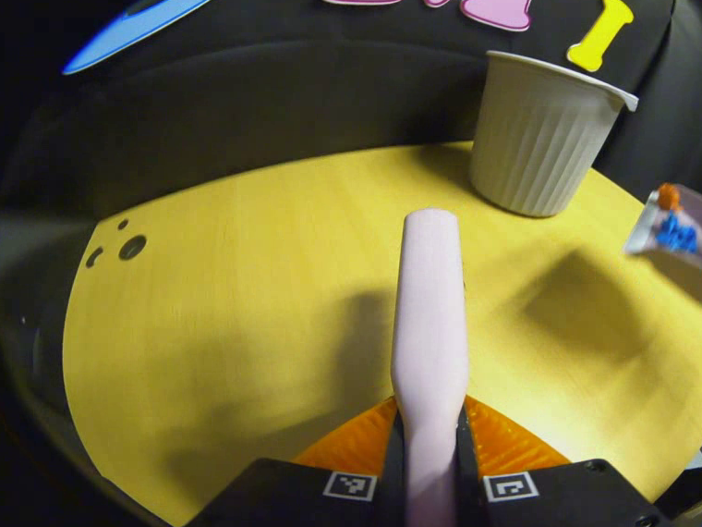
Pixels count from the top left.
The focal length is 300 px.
Prompt: Estimate, in the real 3D scene, the distance from the point at (262, 461) to the pale pink broom located at (429, 298).
Response: About 93 millimeters

Prompt: Camera distance of the pale pink broom located at (429, 298)?
Response: About 112 millimeters

Prompt: Guess how far the point at (262, 461) is from the lens.
Response: About 72 millimeters

Prompt: Along the viewing direction, how far away is the point at (446, 425)?
Response: About 84 millimeters

Prompt: Quick one: the point at (382, 473) or the point at (460, 327), which is farther out from the camera?
Response: The point at (460, 327)

Prompt: Figure out the depth difference between the point at (417, 318) and the closer point at (471, 447)
Response: About 34 millimeters

Prompt: please estimate depth for the point at (410, 475)
Response: About 74 millimeters

